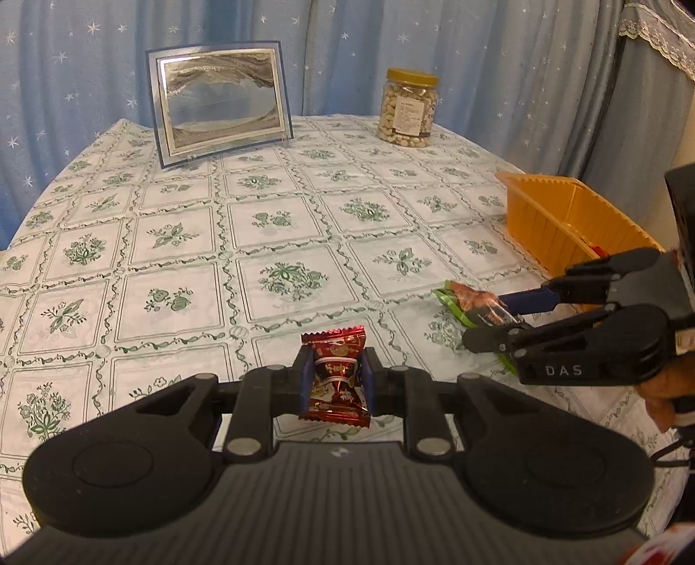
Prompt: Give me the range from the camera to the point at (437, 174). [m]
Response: around 0.456 m

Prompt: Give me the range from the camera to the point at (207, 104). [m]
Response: around 0.389 m

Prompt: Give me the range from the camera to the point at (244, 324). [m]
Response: around 0.219 m

